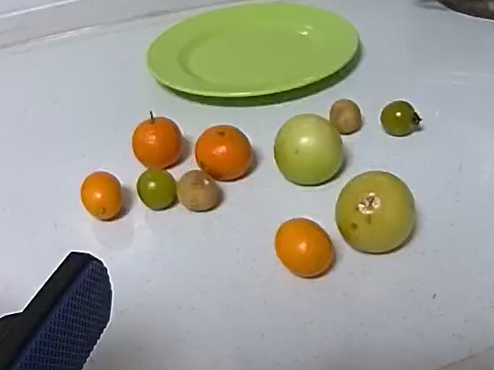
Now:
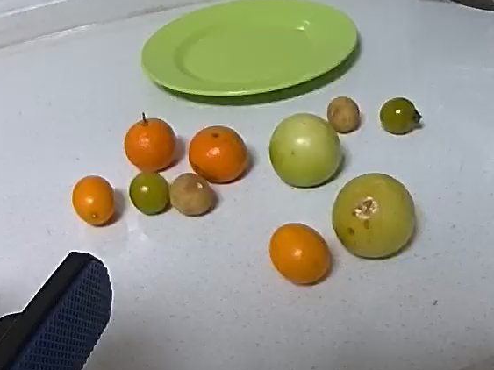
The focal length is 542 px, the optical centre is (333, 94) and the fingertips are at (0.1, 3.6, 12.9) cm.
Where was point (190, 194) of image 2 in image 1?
[197, 190]
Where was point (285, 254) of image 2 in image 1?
[290, 248]
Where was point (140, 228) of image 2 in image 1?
[147, 223]
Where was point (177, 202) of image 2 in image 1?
[184, 198]
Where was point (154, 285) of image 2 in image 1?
[161, 278]
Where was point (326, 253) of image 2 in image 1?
[330, 247]
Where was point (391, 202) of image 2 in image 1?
[393, 198]
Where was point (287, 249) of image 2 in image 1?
[291, 243]
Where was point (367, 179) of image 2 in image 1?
[369, 176]
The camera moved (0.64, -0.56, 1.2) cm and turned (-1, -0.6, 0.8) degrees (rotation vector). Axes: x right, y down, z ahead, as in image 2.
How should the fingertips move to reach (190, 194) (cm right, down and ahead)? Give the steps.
Match in image 1: (197, 190)
Lens distortion: small
Corrected for the turn = (197, 190) rotated by (1, 0.6, -0.8) degrees = (205, 182)
Parallax in x = 205 - 190 = 15 px
Pixels from centre = 205 - 333 = -128 px
Depth = (focal length · move right - pixels from centre · move ahead) / parallax = (542 · 0.64 - (-128) · 1.2) / 15 = (346.88 - (-153.6)) / 15 = 500.48 / 15 = 33.4 cm
Right of the camera ≈ -9.1 cm
Down from the camera ≈ 6.4 cm
Offset = (right, down, depth) - fingertips = (-9.1, 6.4, 33.4) - (0.1, 3.6, 12.9) = (-9.2, 2.8, 20.5) cm
Between the fingers? no
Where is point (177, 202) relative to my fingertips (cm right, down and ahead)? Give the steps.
Match in image 1: (184, 198)
Lens distortion: small
Corrected for the turn = (184, 198) rotated by (1, 0.6, -0.8) degrees = (192, 190)
Parallax in x = 192 - 177 = 15 px
Pixels from centre = 192 - 333 = -141 px
Depth = (focal length · move right - pixels from centre · move ahead) / parallax = (542 · 0.64 - (-141) · 1.2) / 15 = (346.88 - (-169.2)) / 15 = 516.08 / 15 = 34.4 cm
Right of the camera ≈ -10.3 cm
Down from the camera ≈ 7.2 cm
Offset = (right, down, depth) - fingertips = (-10.3, 7.2, 34.4) - (0.1, 3.6, 12.9) = (-10.4, 3.6, 21.5) cm
Between the fingers? no
